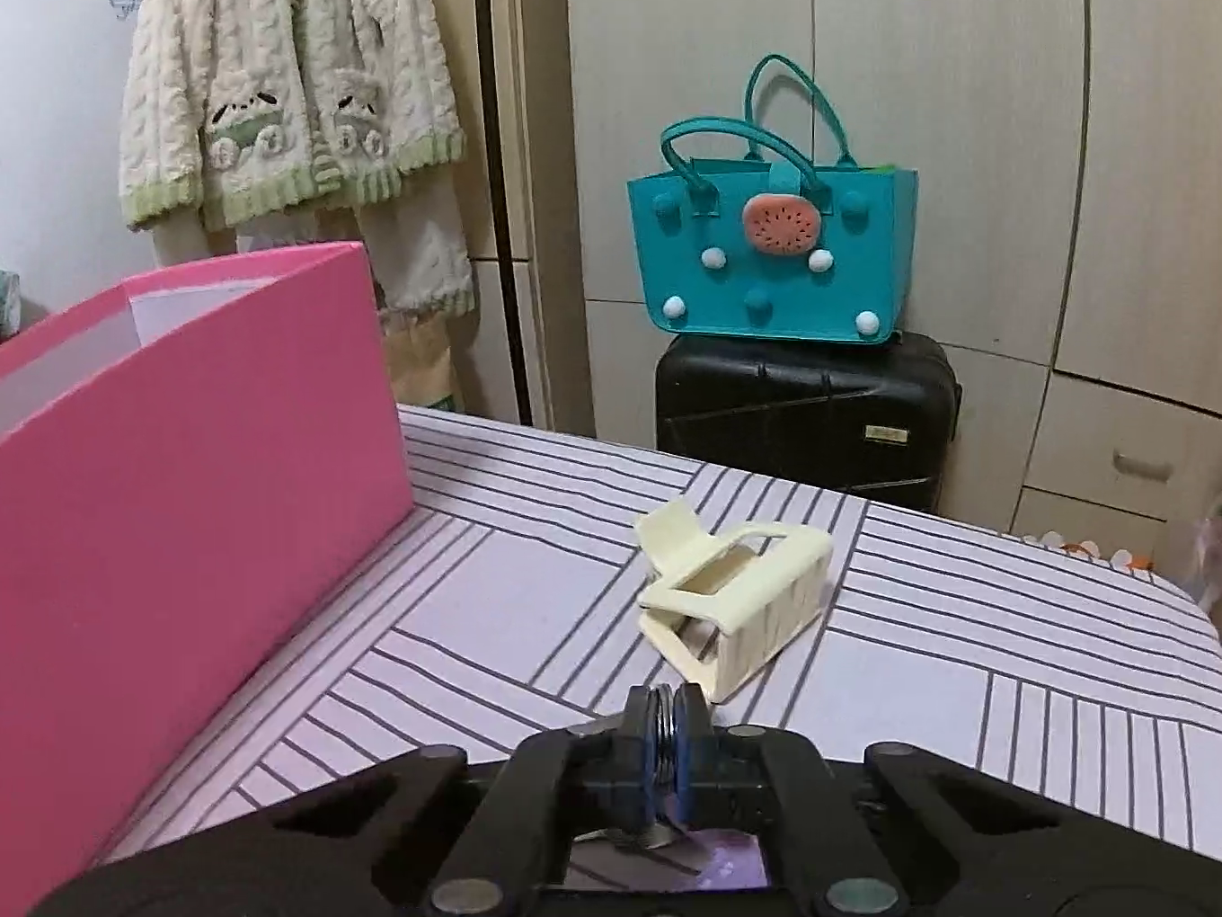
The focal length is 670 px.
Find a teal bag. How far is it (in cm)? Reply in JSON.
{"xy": [754, 247], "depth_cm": 66.8}
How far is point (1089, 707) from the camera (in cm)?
17.6
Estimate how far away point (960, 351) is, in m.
0.836
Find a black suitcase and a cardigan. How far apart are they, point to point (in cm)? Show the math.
Black suitcase: at (863, 422), depth ~ 72.2 cm
Cardigan: at (290, 60), depth ~ 68.3 cm
Gap across the image ~ 98.3 cm
Depth gap = 72.2 - 68.3 = 3.9 cm
Total distance = sqrt(gap across the image**2 + depth gap**2) = sqrt(98.3**2 + 3.9**2) = 98.4 cm
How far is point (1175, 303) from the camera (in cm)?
65.3
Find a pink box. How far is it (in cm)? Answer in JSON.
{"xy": [180, 458], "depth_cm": 15.2}
